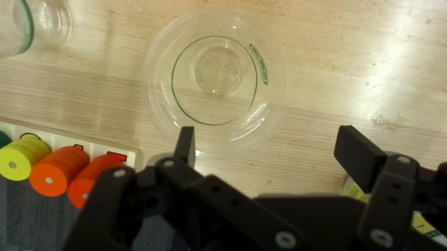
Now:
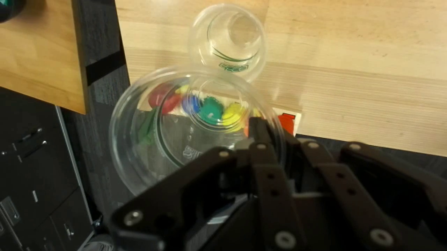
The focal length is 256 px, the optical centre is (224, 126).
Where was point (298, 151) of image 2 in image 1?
on the gripper
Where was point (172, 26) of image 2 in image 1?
out of view
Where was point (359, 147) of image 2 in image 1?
on the gripper
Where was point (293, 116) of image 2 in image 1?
[123, 157]
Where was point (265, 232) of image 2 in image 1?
on the gripper
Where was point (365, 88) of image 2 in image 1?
[218, 118]
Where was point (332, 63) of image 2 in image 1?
[172, 80]
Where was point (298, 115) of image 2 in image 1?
[131, 155]
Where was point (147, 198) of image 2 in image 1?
on the gripper
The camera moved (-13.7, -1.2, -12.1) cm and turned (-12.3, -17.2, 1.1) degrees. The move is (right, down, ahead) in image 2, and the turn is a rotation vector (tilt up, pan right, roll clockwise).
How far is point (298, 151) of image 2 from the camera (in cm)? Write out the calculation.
Same point in image 1: it moves with the camera, so can't triangulate
Estimated depth ~ 12.5 cm
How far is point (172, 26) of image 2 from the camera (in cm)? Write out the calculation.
Same point in image 1: out of view, so can't triangulate
Estimated depth ~ 41.2 cm
